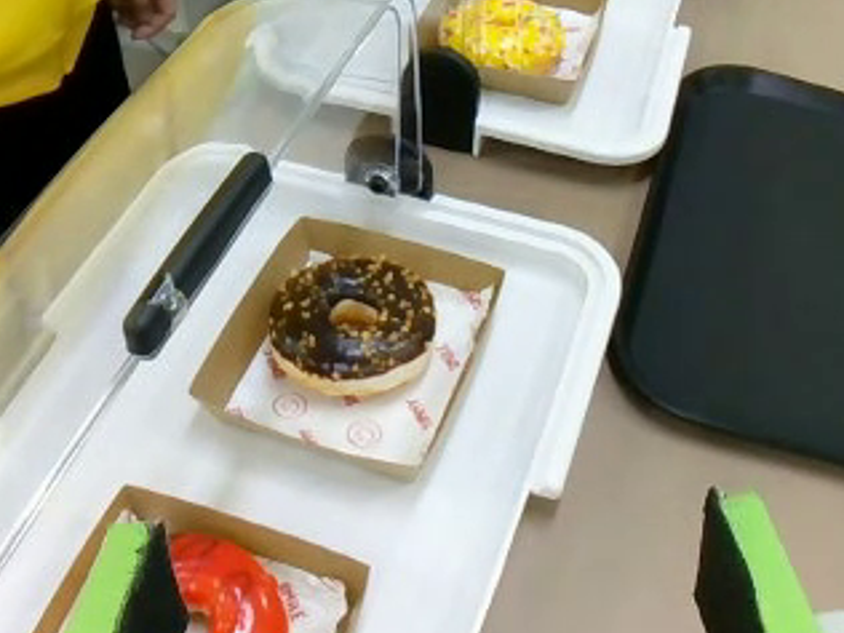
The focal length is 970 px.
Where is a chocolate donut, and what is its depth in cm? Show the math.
Position in the image: (348, 319)
Endpoints: (271, 327), (434, 327)
Span in pixels = 434 - 271 = 163 px
True span ≈ 8.9 cm
Distance = focal length · true span / span in pixels = 970 · 8.9 / 163 = 53.0 cm
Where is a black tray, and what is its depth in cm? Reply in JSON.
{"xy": [818, 311], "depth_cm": 55.9}
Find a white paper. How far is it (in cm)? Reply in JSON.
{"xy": [391, 431], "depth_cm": 50.4}
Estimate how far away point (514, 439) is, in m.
0.500
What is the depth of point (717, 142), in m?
0.670
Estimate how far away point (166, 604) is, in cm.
13.0
